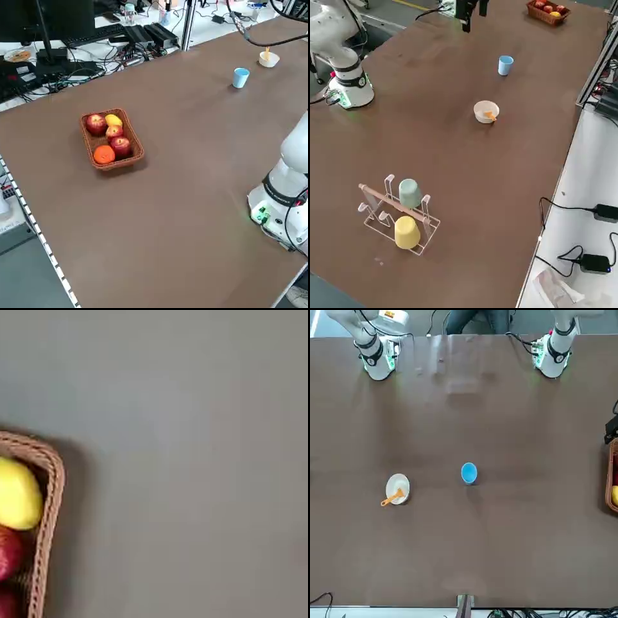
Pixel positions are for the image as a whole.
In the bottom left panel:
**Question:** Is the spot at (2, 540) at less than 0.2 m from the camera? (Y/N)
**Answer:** N.

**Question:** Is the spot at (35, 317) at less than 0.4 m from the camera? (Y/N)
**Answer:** N.

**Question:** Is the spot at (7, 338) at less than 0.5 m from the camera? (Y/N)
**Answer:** N.

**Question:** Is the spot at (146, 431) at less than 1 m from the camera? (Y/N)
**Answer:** Y.

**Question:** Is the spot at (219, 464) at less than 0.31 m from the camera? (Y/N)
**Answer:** N.

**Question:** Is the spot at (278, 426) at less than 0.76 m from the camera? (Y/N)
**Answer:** Y.

